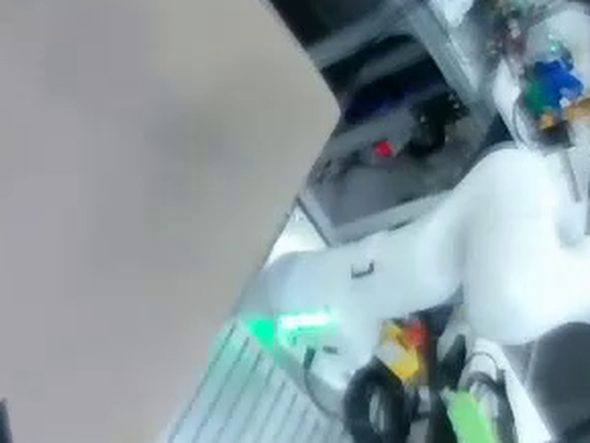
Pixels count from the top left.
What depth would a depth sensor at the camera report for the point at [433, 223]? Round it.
~92 centimetres
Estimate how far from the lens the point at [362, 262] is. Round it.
~96 centimetres
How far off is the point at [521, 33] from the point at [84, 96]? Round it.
~185 centimetres
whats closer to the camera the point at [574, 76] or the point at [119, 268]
the point at [119, 268]
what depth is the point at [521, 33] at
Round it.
~221 centimetres
